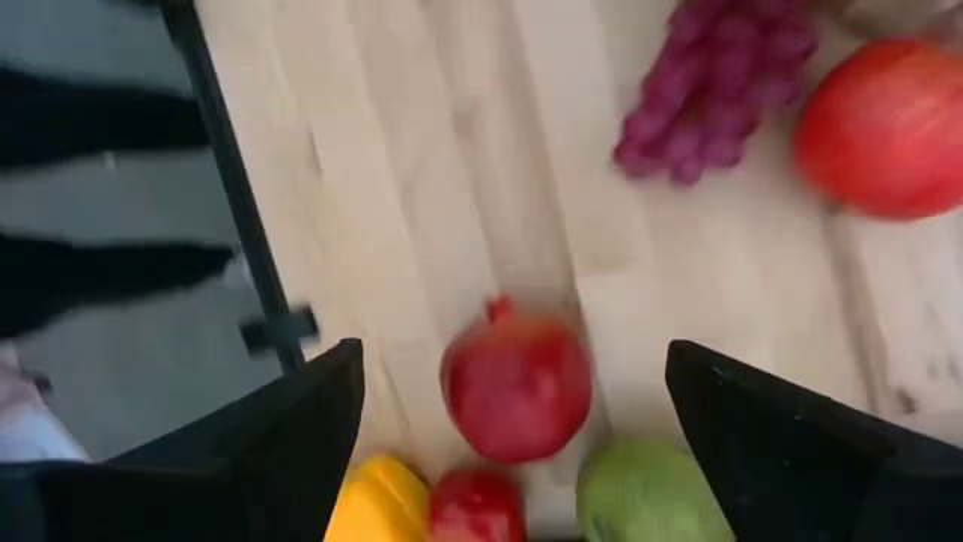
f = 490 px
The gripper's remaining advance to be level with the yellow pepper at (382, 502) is 14.0 cm.
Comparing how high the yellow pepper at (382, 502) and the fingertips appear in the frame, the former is lower.
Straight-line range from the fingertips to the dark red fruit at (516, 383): 12.4 cm.
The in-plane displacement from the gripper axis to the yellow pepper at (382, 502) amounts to 7.0 cm to the left and 18.6 cm down.
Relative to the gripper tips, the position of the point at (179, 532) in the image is lower.
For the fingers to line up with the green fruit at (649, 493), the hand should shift 7.4 cm to the right.
